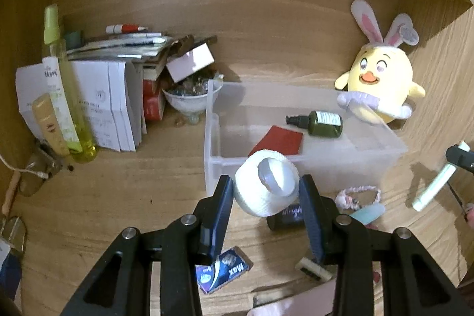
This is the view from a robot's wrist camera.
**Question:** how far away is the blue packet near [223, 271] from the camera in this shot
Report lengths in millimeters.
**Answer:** It's 150 mm away.

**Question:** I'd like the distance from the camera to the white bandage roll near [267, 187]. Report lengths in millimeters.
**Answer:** Somewhere near 113 mm.

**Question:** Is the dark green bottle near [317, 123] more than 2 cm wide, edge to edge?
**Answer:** Yep

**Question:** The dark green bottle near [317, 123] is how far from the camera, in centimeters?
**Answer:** I'd estimate 32.3 cm.

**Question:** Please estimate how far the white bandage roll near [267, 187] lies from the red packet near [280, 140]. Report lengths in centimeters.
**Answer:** It's about 19.6 cm.

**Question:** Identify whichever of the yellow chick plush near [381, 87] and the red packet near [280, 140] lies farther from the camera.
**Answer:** The yellow chick plush sits farther back.

